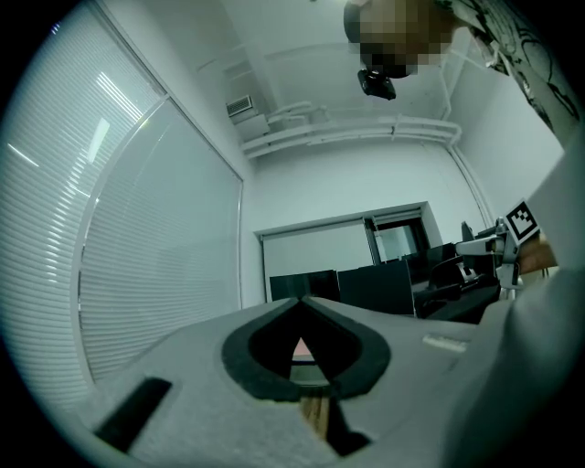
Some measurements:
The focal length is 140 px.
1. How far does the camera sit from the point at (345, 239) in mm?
1492
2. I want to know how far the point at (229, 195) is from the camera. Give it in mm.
1292
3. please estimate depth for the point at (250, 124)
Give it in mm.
1438
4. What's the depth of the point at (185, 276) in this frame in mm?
691
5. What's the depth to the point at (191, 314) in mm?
658
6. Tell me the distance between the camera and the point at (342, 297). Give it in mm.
980
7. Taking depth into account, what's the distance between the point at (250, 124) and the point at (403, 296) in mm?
2222
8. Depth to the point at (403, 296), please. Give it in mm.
592
